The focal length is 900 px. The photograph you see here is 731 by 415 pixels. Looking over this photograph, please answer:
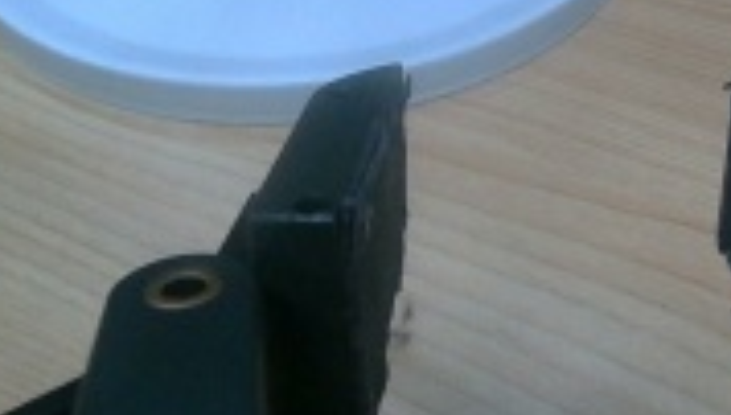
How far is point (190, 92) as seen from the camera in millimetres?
217

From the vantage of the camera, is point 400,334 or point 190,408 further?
point 400,334

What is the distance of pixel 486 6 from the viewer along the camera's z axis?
0.225 metres

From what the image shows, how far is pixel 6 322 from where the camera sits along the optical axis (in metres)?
0.189

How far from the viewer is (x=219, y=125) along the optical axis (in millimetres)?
221

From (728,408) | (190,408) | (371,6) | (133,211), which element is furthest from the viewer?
(371,6)

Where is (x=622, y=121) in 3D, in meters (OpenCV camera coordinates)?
(0.062, -0.021, 0.209)

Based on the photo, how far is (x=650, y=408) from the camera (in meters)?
0.163

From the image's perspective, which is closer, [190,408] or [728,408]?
[190,408]

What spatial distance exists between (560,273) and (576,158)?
0.033 metres

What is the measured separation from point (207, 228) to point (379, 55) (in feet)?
0.188

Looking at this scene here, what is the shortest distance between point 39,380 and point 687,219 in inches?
5.26

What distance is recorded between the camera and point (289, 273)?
2.95 inches

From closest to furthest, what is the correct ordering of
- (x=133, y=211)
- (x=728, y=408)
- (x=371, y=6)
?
(x=728, y=408), (x=133, y=211), (x=371, y=6)

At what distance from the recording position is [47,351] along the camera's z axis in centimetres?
18.4

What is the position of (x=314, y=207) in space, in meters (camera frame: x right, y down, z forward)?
(-0.004, 0.000, 0.074)

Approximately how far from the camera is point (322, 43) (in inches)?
8.70

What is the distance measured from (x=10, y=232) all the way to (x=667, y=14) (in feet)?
0.561

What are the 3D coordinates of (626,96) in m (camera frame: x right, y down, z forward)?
(0.065, -0.027, 0.215)

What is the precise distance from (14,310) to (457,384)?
90mm

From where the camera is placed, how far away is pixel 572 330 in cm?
17.5

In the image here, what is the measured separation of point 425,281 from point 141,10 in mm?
109
